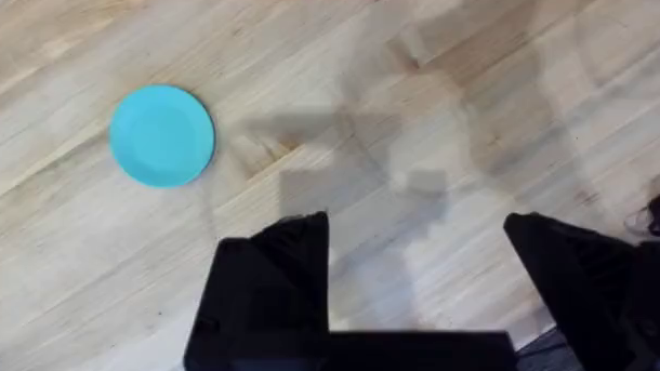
1. Where along the depth axis is the spot at column 488, row 318, counting from the camera in centimetres? Roughly is fine. Use a full sentence.
The distance between the camera and the spot at column 488, row 318 comes out to 48 cm.
2. The bright cyan plate seen at column 161, row 135 — depth in centimetres? Roughly is fine. Use a full sentence.
The bright cyan plate seen at column 161, row 135 sits 45 cm from the camera.
3. Give me the range from the camera to the spot at column 582, row 107. In centimetres, please. Roughly is fine. Use a full sentence.
Measured from the camera, the spot at column 582, row 107 is 47 cm away.
4. Work out how far the bright cyan plate seen at column 161, row 135 is from the spot at column 582, row 107. In centimetres, please. Roughly is fine. Use a full sentence.
The actual distance between the bright cyan plate seen at column 161, row 135 and the spot at column 582, row 107 is close to 49 cm.
5. What is the depth value of the spot at column 115, row 163 in centimetres? Roughly is fine. Use a full sentence.
The distance between the camera and the spot at column 115, row 163 comes out to 45 cm.
6. I'd like to know the distance between the spot at column 115, row 163 and the spot at column 152, row 290. In centimetres, please. Roughly is fine. Use a full sentence.
The actual distance between the spot at column 115, row 163 and the spot at column 152, row 290 is close to 15 cm.
